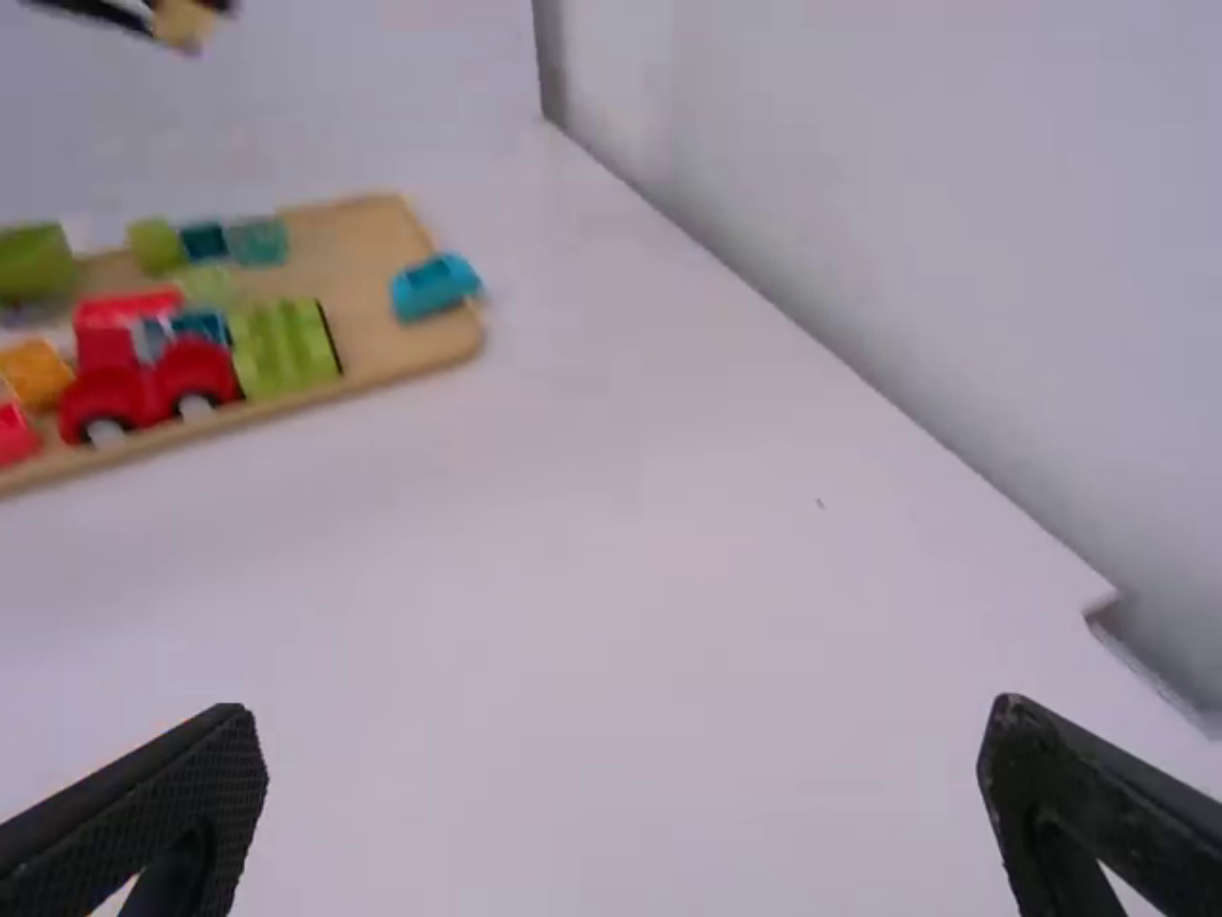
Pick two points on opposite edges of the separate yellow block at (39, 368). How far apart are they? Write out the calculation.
True size ≈ 3.3 cm
Edges: (14, 389), (58, 353)
Apparent size = √((58 − 14)² + (389 − 353)²) = 57 px
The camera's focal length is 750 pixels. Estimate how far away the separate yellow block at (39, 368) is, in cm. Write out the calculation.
Distance from the camera = focal length × true size ÷ apparent size = 750 × 3.3 ÷ 57 = 43.4 cm
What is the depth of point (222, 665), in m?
0.33
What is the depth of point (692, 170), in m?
0.61
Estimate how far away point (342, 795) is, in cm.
28.5
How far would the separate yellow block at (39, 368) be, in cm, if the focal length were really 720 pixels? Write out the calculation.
Distance from the camera = focal length × true size ÷ apparent size = 720 × 3.3 ÷ 57 = 41.7 cm
